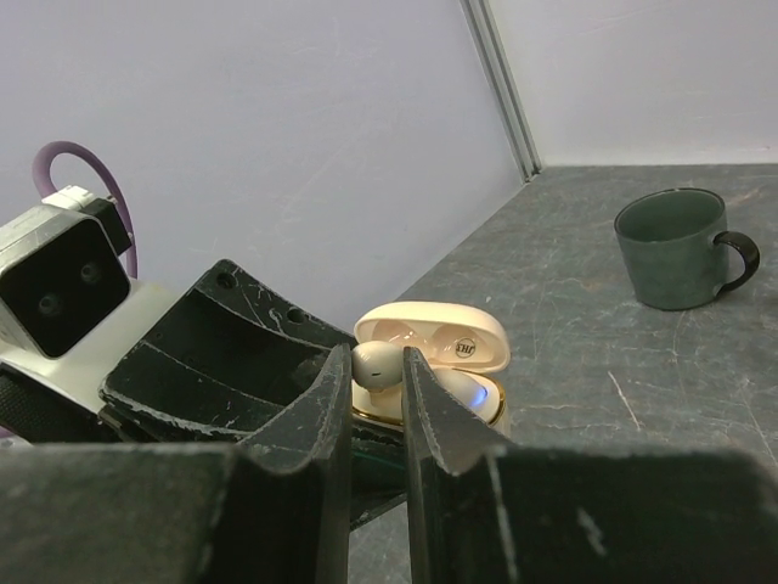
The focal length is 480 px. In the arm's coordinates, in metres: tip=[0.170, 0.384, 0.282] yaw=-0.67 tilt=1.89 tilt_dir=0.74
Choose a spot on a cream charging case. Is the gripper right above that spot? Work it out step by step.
Cream charging case: pixel (460, 337)
Going straight down, the gripper lands at: (380, 359)
Error right in the picture ≈ 0.025 m
Error up in the picture ≈ 0.006 m
Picture right, in the arm's axes = (cos(yaw), sin(yaw)) = (cos(-0.67), sin(-0.67)) = (0.784, -0.621)
Picture up, in the arm's axes = (-sin(yaw), cos(yaw)) = (0.621, 0.784)
Move = error right × picture right + error up × picture up = 0.025 × (0.784, -0.621) + 0.006 × (0.621, 0.784) = (0.023, -0.011) m
New position = tip + move = (0.170, 0.384) + (0.023, -0.011) = (0.193, 0.373) m
Distance to move = √(0.023² + (-0.011)²) = 0.025 m
Lined up (within 0.02 m)? 0.025 ≥ 0.02, so no
